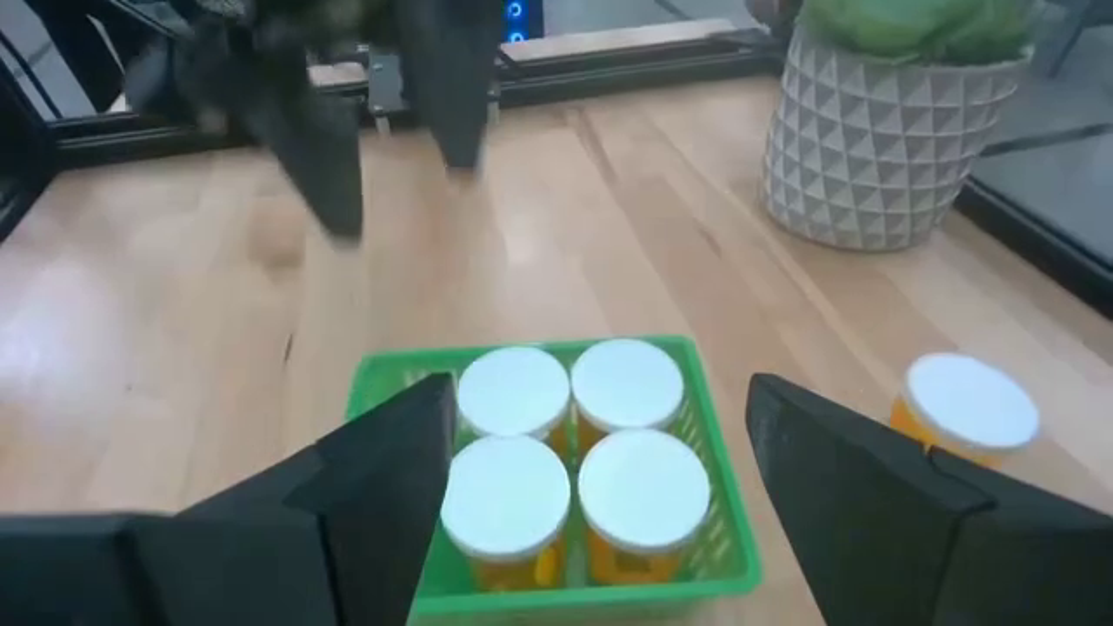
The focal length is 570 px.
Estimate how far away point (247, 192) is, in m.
0.469
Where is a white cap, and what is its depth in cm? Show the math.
Location: (644, 475)
Edges: (582, 500), (709, 482)
Size in the image = √((709 - 582)² + (500 - 482)²) = 128 px
Physical size ≈ 4.4 cm
Distance = focal length · physical size / size in the image = 570 · 4.4 / 128 = 19.6 cm
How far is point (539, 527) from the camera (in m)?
0.181
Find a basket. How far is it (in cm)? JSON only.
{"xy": [720, 572], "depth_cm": 19.3}
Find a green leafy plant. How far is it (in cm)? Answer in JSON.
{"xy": [906, 32], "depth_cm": 29.6}
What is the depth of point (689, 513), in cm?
18.4
